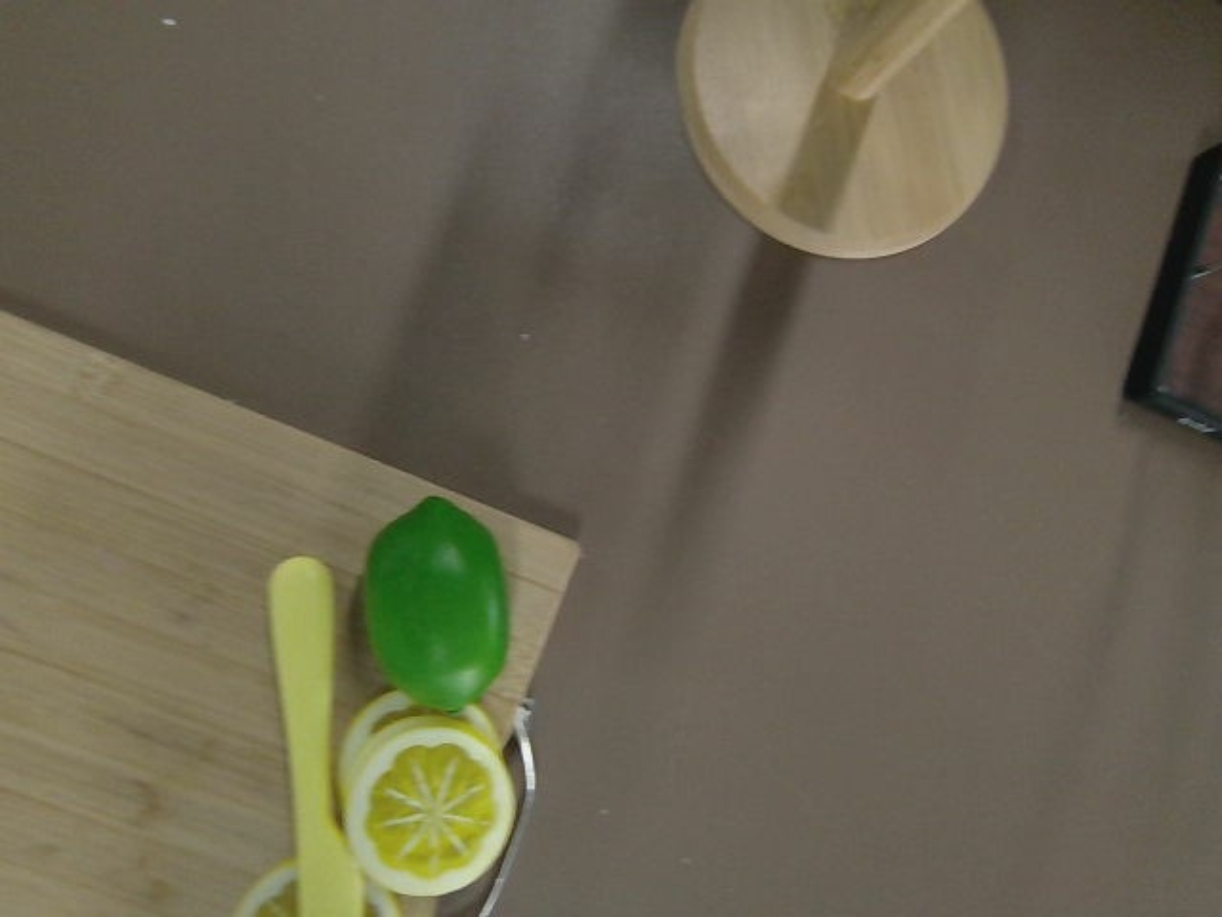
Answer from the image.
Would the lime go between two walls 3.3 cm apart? no
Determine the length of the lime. 7 cm
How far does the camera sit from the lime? 29 cm
